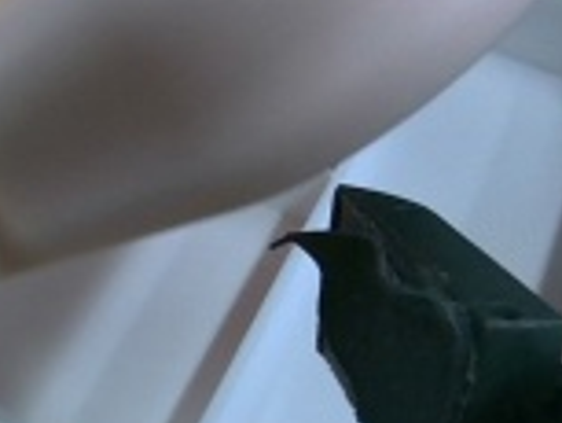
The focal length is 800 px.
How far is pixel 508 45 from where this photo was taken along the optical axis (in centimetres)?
30.3

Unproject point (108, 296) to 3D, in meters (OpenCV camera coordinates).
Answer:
(-0.048, 0.024, 0.219)

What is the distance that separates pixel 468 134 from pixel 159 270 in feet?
0.381

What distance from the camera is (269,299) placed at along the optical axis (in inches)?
8.78

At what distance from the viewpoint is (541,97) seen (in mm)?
297

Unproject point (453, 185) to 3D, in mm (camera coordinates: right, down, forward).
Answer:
(52, -7, 269)

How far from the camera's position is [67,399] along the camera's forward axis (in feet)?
0.648

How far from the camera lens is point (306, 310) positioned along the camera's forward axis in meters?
0.230

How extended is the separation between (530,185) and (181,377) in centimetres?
13.2

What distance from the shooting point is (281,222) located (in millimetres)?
246

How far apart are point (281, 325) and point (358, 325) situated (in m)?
0.121

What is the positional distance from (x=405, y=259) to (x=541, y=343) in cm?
1.8

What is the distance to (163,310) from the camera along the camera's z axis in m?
0.221

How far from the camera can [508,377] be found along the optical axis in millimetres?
84

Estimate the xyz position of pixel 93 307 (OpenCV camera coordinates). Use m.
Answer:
(-0.052, 0.026, 0.216)

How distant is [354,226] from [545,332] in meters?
0.030

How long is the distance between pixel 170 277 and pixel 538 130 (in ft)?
0.446

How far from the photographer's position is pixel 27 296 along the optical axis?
21.3 cm
